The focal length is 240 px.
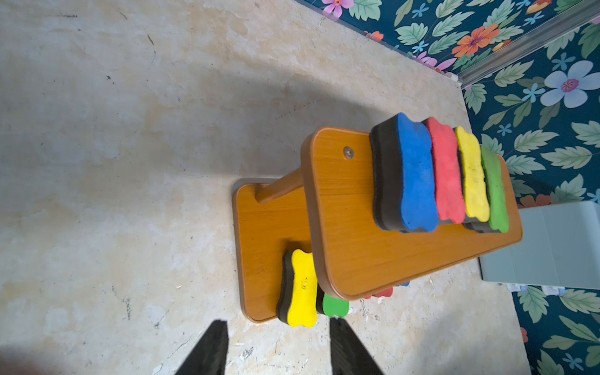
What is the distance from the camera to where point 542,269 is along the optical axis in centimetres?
45.3

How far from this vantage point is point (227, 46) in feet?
0.976

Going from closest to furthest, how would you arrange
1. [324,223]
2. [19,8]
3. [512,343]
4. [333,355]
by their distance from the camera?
[333,355]
[324,223]
[19,8]
[512,343]

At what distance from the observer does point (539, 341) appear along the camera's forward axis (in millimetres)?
591

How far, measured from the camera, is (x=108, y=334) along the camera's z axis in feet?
0.567

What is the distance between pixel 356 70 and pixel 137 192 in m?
0.396

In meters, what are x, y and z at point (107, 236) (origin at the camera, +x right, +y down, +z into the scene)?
(-0.164, 0.039, 0.187)

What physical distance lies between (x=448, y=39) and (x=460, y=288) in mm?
513

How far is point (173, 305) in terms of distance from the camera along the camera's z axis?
0.202 meters

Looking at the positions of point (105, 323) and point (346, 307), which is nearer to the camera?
point (105, 323)

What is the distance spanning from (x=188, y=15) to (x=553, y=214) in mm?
654

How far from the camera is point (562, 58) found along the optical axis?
1.915ft

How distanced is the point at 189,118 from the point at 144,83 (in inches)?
2.03

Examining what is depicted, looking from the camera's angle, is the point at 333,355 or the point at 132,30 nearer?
the point at 333,355

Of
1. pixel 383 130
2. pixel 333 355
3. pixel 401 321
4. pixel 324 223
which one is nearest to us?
pixel 333 355

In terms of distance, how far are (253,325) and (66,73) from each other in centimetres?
28.3

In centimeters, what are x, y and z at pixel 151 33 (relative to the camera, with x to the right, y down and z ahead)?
(-16.0, -15.5, 24.8)

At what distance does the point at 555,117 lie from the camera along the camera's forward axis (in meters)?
0.589

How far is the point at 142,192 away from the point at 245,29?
9.54 inches

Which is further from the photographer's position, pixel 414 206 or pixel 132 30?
pixel 132 30

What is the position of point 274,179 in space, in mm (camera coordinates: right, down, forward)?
(-33, -9, 292)

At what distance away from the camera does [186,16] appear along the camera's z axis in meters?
0.276

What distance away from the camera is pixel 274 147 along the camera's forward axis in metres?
0.303
